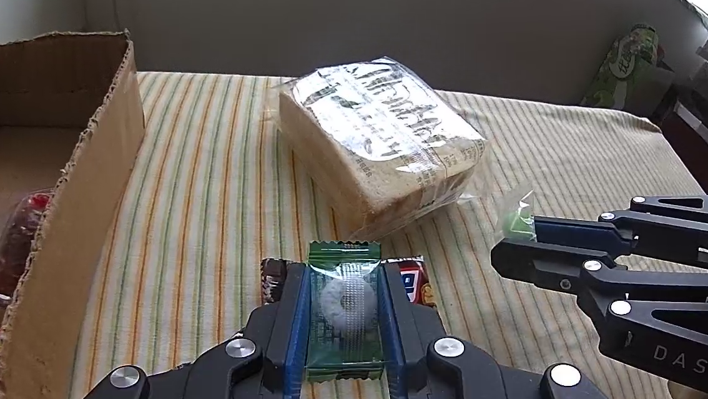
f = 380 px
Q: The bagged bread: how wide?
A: 0.086 meters.
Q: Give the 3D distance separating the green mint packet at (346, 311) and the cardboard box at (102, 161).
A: 0.119 meters.
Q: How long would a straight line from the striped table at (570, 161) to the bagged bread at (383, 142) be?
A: 0.187 meters.
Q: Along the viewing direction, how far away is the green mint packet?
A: 0.111 meters.
